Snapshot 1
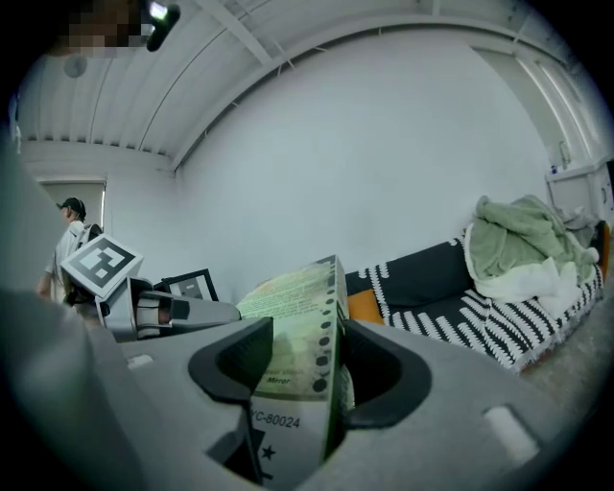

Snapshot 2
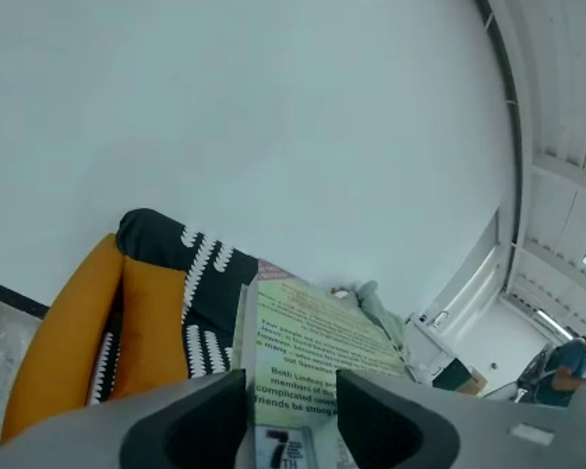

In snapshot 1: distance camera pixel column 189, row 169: 156.5 centimetres
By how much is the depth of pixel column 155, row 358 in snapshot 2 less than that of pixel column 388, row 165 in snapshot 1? 42.9 centimetres
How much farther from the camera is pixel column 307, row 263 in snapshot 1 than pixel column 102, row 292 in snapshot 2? 69.3 centimetres
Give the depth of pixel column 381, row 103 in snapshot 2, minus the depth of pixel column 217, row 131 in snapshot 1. -53.6 centimetres
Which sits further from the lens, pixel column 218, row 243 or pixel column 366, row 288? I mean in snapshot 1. Pixel column 218, row 243
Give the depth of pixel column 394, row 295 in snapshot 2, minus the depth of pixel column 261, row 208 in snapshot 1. 23.2 centimetres
